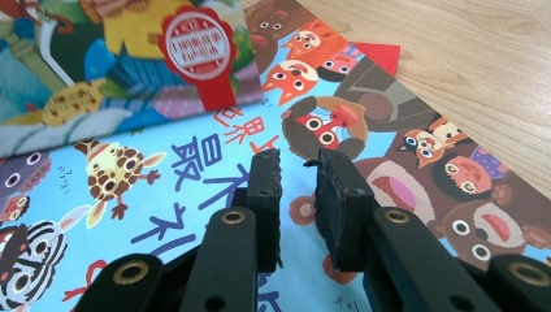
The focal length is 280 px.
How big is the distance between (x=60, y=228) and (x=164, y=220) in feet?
0.19

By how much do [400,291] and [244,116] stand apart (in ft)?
0.39

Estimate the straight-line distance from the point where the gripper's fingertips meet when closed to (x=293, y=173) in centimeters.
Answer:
1.9

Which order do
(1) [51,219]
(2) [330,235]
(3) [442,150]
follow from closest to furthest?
(2) [330,235], (3) [442,150], (1) [51,219]

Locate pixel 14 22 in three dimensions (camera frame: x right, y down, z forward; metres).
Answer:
(-0.124, -0.063, 0.134)

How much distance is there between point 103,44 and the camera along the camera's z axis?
141 mm

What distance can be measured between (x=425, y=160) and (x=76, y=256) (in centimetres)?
16.5

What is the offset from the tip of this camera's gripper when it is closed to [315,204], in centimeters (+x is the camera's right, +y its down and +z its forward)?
(0.8, 1.4, 0.8)

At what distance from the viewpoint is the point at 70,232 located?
0.14 m

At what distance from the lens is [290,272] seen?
0.360 ft

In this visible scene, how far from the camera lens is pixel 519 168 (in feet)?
0.44

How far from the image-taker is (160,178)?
0.14m

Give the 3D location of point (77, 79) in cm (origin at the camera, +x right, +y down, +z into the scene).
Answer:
(-10.5, -4.0, 14.9)

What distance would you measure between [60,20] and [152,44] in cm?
4.3

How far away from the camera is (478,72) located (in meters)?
0.17

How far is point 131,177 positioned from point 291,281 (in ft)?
0.32

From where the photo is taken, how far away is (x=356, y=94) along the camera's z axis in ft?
0.48

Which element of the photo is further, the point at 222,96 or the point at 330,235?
the point at 222,96

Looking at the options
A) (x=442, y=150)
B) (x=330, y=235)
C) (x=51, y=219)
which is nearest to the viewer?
(x=330, y=235)

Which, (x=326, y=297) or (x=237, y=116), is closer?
(x=326, y=297)

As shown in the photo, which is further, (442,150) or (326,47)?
(326,47)

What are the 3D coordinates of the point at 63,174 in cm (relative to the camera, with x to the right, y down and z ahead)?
(-12.0, 1.1, 15.8)

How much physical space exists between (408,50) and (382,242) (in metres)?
0.16

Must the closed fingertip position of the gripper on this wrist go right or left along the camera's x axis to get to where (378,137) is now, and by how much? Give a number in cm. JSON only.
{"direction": "right", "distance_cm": 4.0}

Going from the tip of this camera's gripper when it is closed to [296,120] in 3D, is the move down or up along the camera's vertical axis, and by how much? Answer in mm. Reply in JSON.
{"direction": "up", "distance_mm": 25}

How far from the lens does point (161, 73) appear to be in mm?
149

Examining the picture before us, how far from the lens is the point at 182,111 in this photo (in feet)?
0.52
